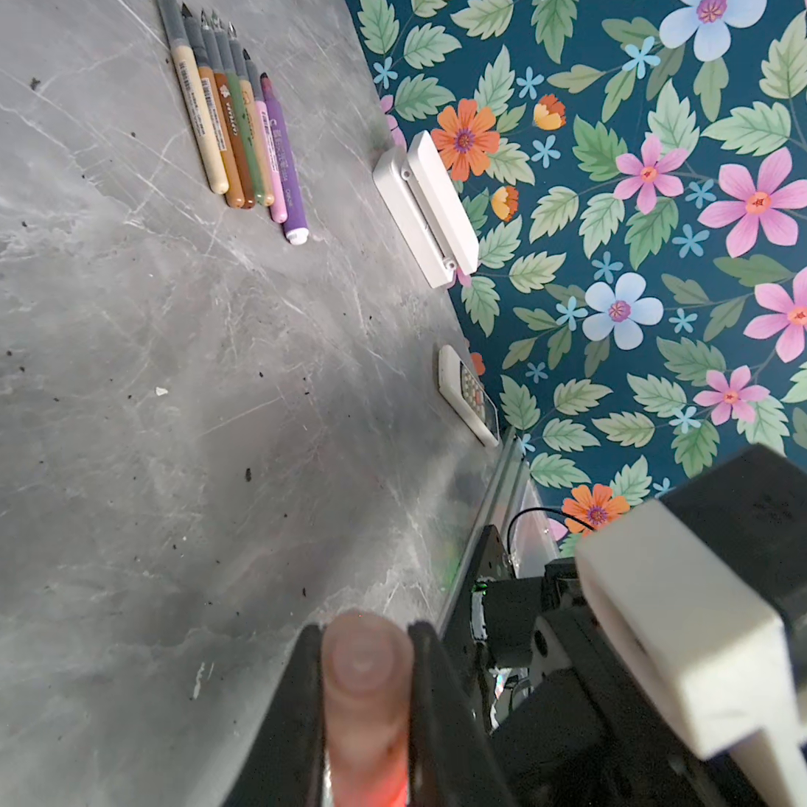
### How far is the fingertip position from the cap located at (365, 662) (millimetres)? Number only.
16

